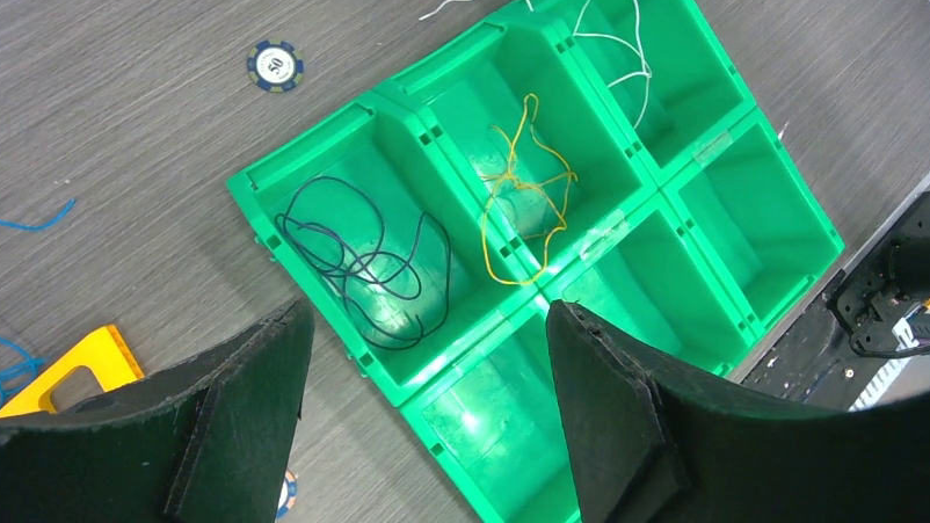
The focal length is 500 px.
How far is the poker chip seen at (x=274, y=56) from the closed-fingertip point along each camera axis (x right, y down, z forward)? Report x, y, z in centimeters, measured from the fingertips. (-12.5, -16.0, 22.3)
